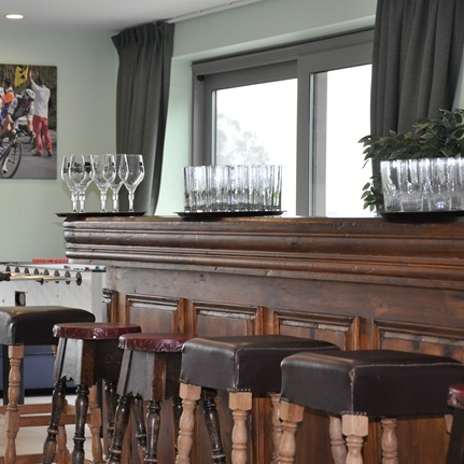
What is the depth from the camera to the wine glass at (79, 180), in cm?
562.0
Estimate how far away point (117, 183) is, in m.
5.631
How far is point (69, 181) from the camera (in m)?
5.661
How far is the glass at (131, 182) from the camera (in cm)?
560.0
